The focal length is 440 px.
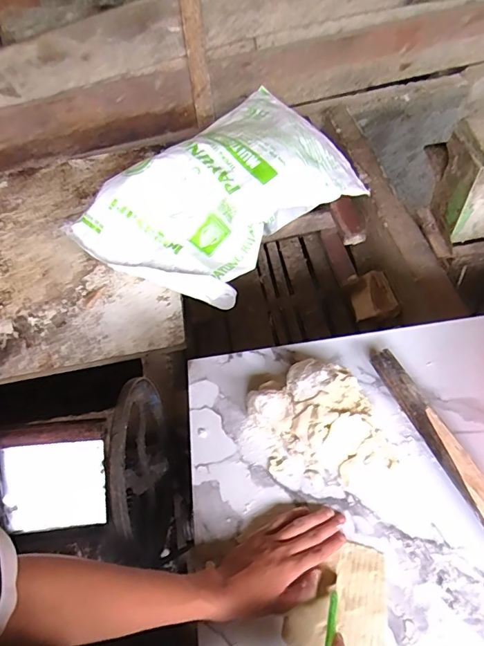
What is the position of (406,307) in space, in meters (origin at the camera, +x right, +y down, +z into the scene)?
(0.421, -0.040, 1.114)

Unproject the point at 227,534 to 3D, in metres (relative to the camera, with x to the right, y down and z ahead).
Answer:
(-0.019, 0.274, 0.566)

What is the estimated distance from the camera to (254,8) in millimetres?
1265

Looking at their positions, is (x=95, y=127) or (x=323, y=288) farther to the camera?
(x=95, y=127)

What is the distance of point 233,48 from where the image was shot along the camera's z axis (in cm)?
134.4

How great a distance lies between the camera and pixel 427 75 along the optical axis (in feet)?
5.085

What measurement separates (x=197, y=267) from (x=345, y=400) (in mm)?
559

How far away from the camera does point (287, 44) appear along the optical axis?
52.32 inches

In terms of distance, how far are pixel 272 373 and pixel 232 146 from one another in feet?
2.011

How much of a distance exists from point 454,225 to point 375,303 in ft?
0.881

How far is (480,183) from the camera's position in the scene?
0.858m

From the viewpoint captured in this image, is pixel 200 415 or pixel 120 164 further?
pixel 120 164

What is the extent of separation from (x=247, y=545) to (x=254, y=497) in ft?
0.203

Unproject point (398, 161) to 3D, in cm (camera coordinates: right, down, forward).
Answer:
(60.0, -61.8, 167.2)

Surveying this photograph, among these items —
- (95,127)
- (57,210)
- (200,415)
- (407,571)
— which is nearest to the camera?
(407,571)

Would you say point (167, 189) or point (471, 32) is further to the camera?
point (471, 32)

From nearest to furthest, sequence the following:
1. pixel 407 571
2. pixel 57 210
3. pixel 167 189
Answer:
pixel 407 571 → pixel 167 189 → pixel 57 210

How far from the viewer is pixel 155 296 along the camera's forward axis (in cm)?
103.6

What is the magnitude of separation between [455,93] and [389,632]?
1632mm

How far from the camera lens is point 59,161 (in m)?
1.314

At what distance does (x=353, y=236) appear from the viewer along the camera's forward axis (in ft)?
3.303

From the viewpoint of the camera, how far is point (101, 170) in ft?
4.327

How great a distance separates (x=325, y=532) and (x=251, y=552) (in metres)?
0.094
